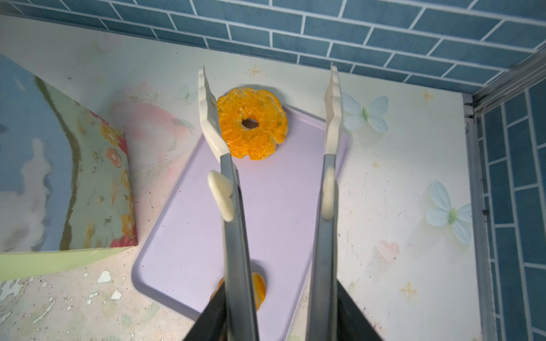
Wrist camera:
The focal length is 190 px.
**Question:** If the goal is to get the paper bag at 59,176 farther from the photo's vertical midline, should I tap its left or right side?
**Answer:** right

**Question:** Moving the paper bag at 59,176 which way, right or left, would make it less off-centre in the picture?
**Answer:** right

